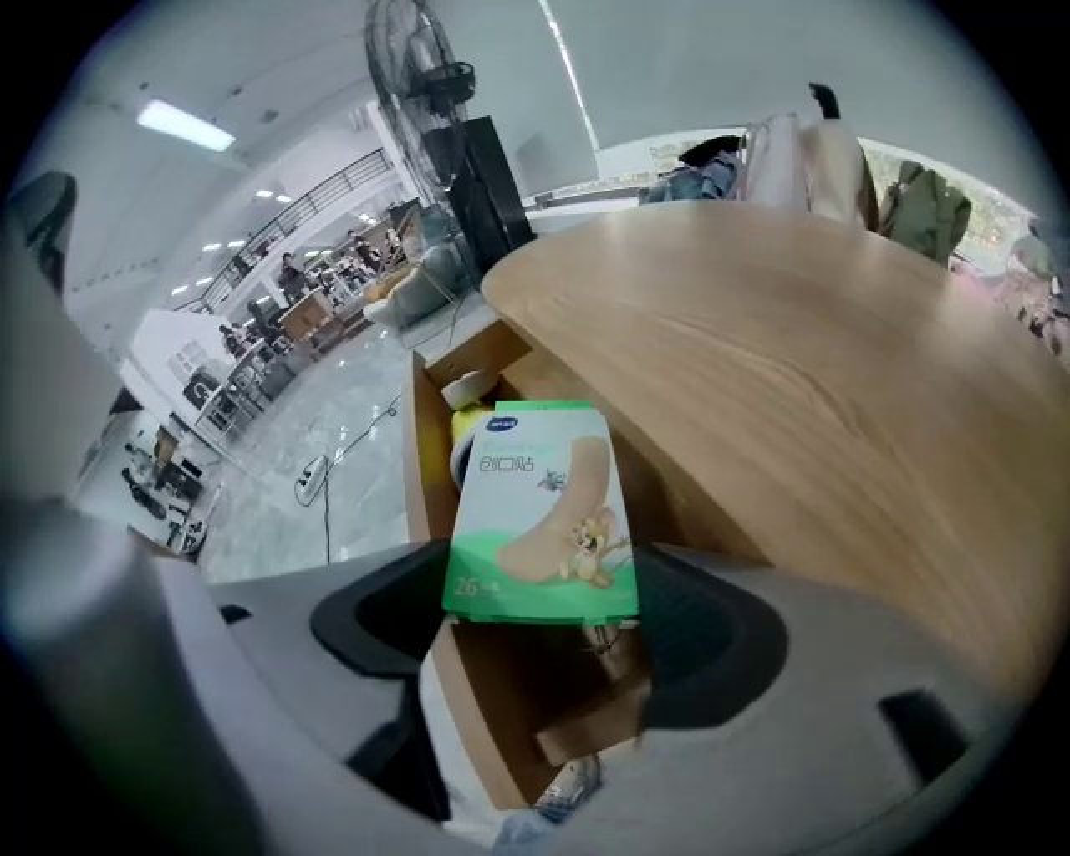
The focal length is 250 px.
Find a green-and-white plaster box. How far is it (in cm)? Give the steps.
Pixel: (540, 509)
Edge pixels: (458, 514), (626, 514)
Size in pixels = 626 - 458 = 168 px
True size: about 6.7 cm
Depth = focal length * true size / size in pixels = 250 * 6.7 / 168 = 10.0 cm
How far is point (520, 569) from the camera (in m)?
0.080
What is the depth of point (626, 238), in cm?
23.9
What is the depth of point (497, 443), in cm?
11.3
